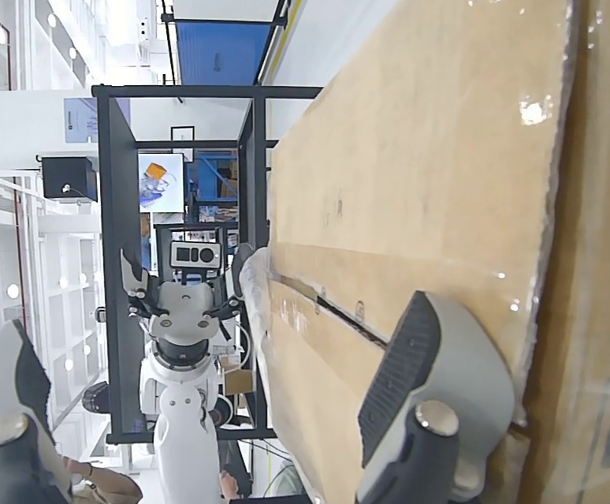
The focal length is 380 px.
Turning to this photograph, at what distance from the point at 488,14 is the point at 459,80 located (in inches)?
0.60

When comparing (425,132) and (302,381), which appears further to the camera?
(302,381)

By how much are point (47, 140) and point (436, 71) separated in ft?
12.140

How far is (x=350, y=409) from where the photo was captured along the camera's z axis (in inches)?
6.89

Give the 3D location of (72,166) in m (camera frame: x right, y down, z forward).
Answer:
(-2.075, -0.745, 3.132)

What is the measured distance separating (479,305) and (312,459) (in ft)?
0.569

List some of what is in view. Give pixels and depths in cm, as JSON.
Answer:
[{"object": "cardboard box", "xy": [407, 180], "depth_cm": 12.9}]

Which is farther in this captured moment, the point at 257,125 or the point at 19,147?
the point at 19,147

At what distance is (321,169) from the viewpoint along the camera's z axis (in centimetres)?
20.9

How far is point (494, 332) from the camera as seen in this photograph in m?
0.091

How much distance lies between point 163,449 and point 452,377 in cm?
46.2

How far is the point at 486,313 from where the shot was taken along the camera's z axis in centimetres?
9.4

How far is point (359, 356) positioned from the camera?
16.8cm

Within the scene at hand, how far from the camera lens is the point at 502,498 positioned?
0.279ft

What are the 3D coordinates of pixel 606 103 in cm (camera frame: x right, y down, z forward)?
(5.6, -2.7, 8.0)

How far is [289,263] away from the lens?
0.913ft

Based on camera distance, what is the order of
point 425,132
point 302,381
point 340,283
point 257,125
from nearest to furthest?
point 425,132 → point 340,283 → point 302,381 → point 257,125

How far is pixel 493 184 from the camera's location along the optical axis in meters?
0.093
